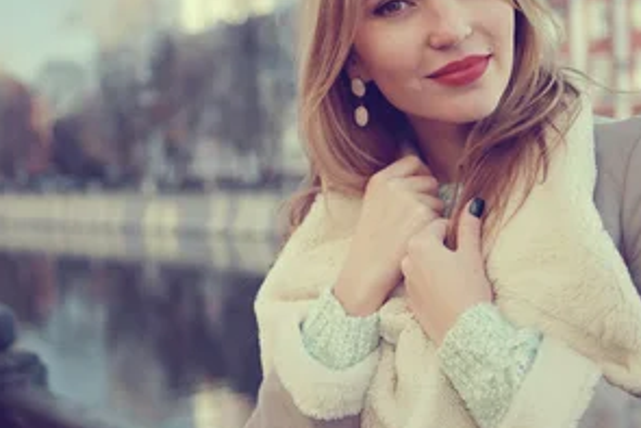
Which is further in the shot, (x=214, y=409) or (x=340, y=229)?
(x=214, y=409)

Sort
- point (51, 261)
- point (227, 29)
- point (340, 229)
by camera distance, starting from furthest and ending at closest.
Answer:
point (227, 29) > point (51, 261) > point (340, 229)

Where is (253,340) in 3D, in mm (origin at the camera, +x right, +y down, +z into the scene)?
(-1201, 2234, 18138)

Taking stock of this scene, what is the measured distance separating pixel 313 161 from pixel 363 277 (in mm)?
242

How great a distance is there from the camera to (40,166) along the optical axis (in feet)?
200

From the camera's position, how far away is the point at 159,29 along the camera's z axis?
44.1 m

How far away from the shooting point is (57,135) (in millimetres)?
51706

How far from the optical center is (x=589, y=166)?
1084mm

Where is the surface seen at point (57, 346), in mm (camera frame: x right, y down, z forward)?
(-4741, 2394, 18156)

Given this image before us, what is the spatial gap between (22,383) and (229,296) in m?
19.9

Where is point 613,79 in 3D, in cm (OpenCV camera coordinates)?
(960, -444, 3458)

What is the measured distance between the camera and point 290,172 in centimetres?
3784

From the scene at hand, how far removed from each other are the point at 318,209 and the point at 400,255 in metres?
0.21

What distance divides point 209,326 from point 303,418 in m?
18.3

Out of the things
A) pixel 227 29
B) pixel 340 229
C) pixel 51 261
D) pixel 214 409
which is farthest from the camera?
pixel 227 29

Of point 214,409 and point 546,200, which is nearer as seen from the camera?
point 546,200

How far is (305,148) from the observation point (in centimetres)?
136

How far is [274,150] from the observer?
40.0 meters

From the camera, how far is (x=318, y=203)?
133 cm

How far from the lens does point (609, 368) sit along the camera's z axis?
1021 mm

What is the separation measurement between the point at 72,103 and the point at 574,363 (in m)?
55.7

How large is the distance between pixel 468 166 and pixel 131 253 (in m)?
31.5

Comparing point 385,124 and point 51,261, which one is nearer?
point 385,124
